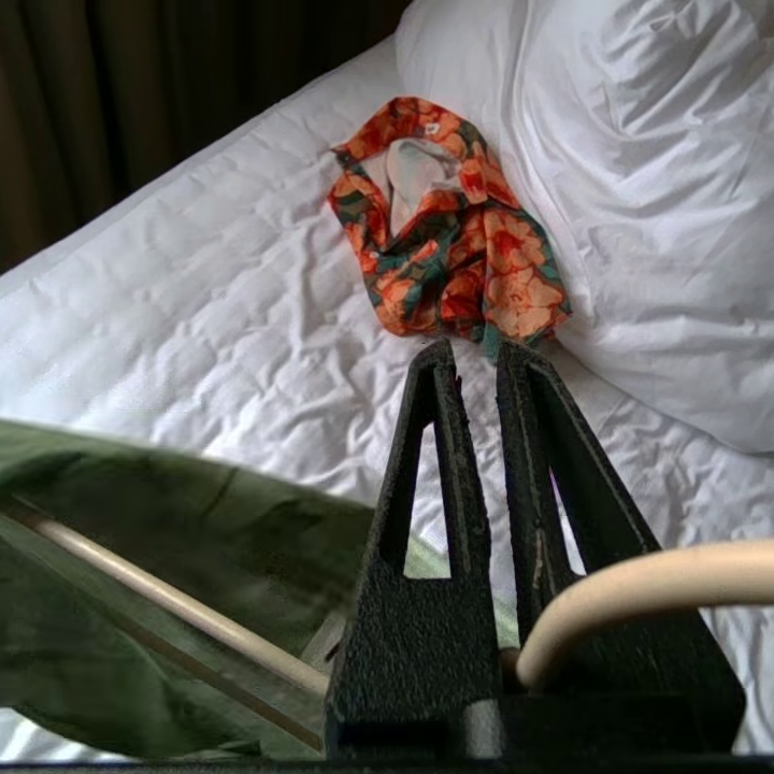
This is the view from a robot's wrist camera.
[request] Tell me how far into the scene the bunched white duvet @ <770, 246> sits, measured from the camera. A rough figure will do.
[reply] That's 76 centimetres.
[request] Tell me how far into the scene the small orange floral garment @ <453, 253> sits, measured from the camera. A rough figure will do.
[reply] That's 84 centimetres.
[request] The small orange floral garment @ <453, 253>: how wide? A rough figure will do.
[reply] Best guess: 22 centimetres.
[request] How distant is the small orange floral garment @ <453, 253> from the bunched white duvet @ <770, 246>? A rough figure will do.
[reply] About 36 centimetres, straight-line.
